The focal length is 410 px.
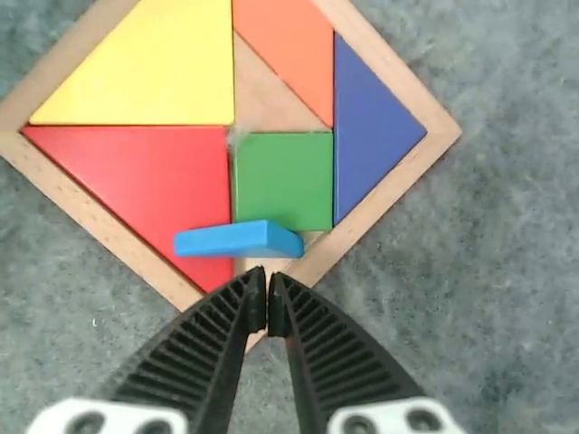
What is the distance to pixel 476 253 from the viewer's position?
17.2cm

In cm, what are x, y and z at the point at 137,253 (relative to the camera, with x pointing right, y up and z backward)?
(-5.6, -1.6, -15.6)

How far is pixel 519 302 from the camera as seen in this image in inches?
6.93

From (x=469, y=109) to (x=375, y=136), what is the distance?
0.041 metres

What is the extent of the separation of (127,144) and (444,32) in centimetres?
12.9

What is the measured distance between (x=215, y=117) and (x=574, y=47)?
146 mm

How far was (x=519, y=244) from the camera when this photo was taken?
17.3 cm

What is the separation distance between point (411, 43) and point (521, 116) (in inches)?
2.12

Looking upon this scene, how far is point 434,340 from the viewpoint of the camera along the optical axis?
0.175m

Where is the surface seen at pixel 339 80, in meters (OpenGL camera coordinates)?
(0.021, 0.050, -0.155)

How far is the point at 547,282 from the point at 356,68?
121mm

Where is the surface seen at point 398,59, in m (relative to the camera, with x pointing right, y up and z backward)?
(0.043, 0.058, -0.156)

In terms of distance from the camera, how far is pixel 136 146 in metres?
0.153

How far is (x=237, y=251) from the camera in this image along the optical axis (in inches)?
5.73

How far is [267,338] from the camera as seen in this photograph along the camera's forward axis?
6.70 inches

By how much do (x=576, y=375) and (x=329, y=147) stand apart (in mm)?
151

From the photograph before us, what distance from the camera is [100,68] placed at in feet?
0.492

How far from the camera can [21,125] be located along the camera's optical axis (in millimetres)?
149
